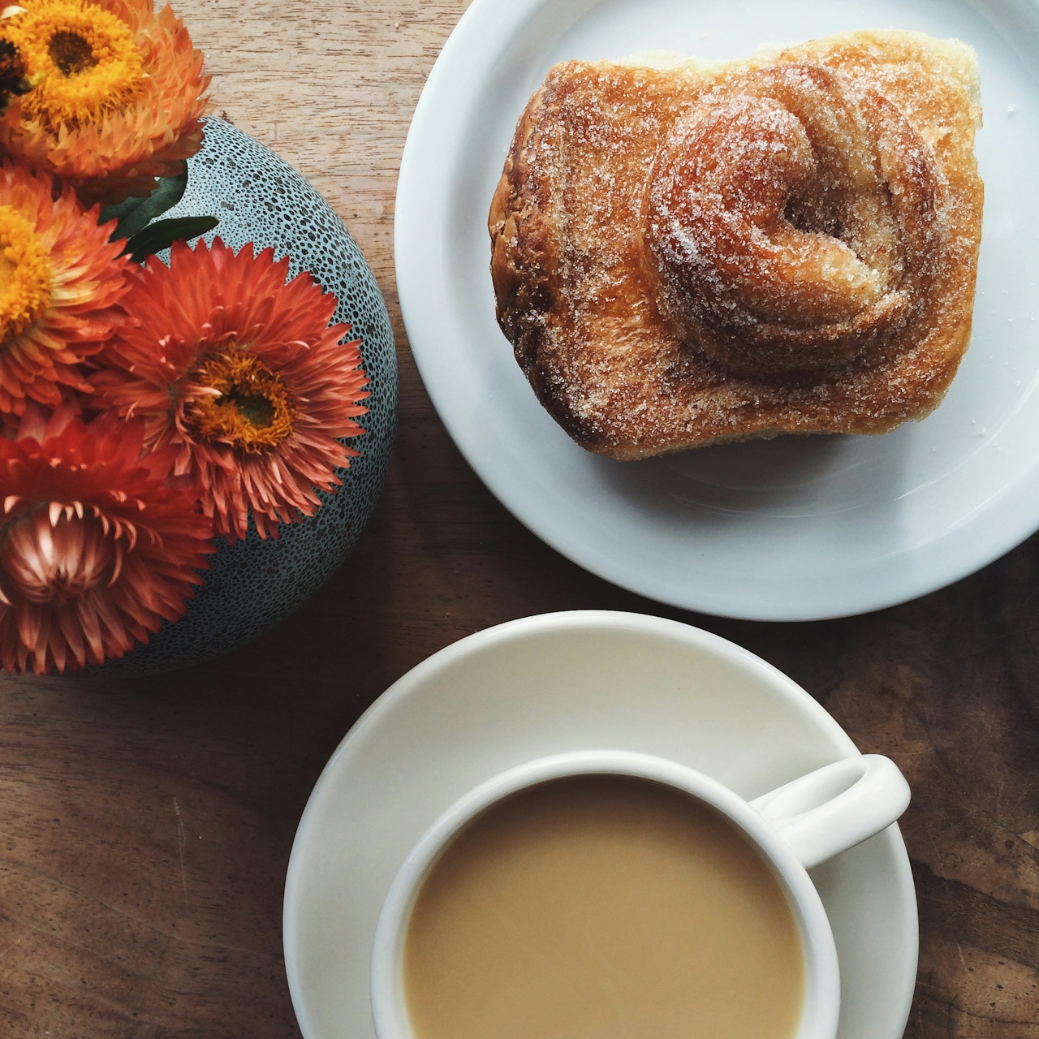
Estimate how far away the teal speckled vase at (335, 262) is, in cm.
38.4
